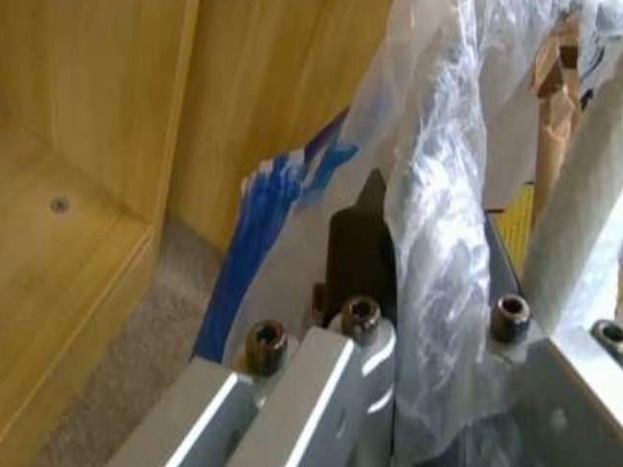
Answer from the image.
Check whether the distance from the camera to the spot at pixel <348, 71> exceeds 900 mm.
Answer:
No
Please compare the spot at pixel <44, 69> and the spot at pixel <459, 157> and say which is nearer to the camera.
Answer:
Pretty sure it's the spot at pixel <459, 157>.
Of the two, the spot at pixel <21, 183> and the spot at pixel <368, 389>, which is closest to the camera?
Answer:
The spot at pixel <368, 389> is closer to the camera.
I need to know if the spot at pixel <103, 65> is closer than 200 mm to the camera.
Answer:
No
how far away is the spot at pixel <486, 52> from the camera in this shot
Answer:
About 129 mm.
